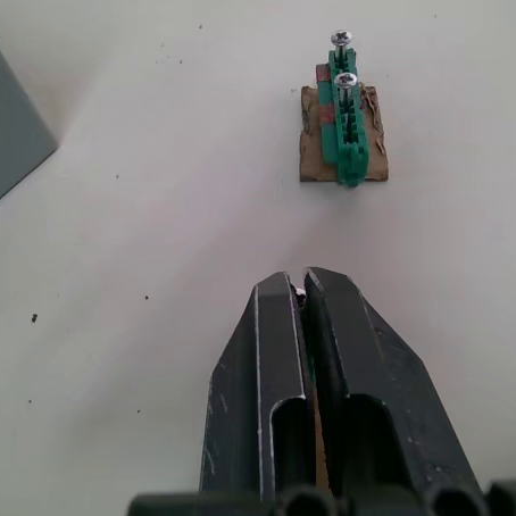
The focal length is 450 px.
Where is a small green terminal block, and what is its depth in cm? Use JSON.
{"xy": [341, 116], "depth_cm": 12.8}
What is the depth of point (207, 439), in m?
0.06
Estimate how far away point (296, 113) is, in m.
0.14
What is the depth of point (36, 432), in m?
0.10
